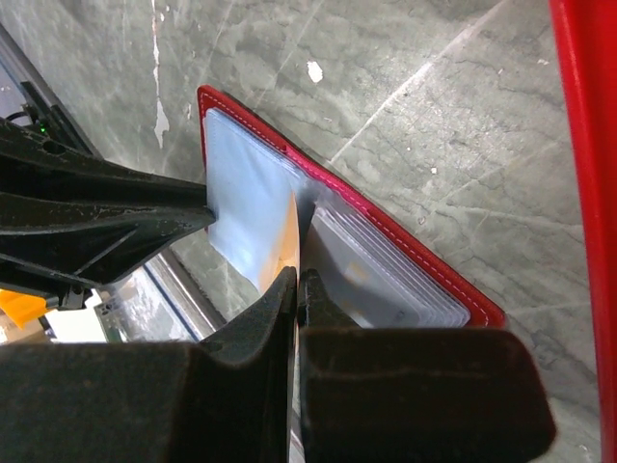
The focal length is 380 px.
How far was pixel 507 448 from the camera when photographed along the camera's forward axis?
0.029m

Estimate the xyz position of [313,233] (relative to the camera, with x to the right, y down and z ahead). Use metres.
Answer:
(-0.001, 0.002, 0.152)

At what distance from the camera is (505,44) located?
8.8 cm

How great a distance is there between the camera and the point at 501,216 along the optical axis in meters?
0.105

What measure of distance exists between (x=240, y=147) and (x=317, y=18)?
0.214 feet

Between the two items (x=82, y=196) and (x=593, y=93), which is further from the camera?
(x=82, y=196)

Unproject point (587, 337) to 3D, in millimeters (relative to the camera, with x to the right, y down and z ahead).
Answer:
(73, 29, 101)

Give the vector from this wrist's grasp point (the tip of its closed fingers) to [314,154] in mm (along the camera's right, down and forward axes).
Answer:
(3, -46, 1)

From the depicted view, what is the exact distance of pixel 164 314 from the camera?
44.7cm

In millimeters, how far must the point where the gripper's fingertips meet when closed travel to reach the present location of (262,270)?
61

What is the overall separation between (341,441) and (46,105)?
1.843 feet

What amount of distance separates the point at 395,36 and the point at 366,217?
2.34 inches

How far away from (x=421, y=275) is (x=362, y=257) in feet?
0.071

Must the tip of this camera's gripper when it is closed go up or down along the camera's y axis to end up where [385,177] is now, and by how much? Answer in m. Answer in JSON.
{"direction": "up", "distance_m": 0.034}

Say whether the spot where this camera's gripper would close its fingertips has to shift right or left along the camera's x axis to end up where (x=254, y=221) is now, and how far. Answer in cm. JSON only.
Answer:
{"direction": "left", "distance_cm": 2.8}

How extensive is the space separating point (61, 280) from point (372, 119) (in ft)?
0.634

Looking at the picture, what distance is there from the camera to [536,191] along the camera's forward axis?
9.6 centimetres

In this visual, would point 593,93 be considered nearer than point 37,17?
Yes

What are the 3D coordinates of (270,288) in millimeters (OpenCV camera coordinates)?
(-14, 19, 121)

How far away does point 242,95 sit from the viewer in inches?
6.67

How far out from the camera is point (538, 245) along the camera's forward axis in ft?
0.330

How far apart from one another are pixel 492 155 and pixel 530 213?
0.060ft

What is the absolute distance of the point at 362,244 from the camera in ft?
0.443

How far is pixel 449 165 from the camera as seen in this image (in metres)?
0.110

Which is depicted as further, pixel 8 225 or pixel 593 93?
pixel 8 225

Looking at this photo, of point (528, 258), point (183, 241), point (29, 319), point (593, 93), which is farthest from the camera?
point (29, 319)

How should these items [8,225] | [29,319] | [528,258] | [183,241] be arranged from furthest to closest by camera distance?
[29,319] > [183,241] > [8,225] > [528,258]
